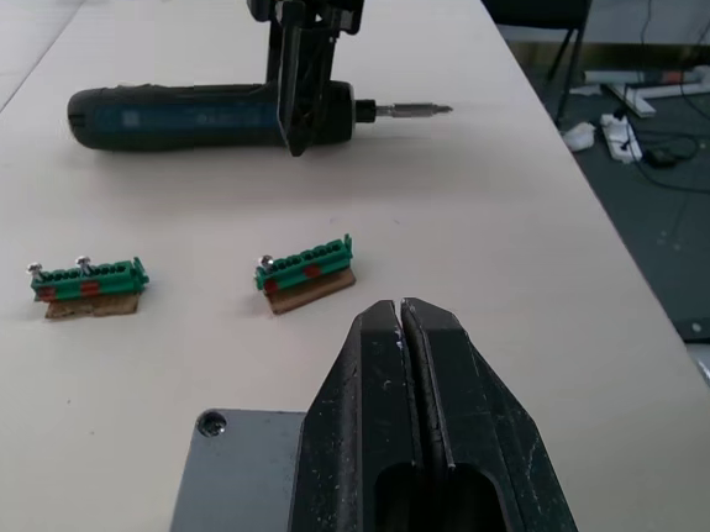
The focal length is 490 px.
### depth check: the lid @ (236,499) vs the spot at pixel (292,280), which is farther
The spot at pixel (292,280)

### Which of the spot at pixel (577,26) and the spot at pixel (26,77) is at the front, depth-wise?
The spot at pixel (26,77)

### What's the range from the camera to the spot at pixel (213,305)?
23.5 centimetres

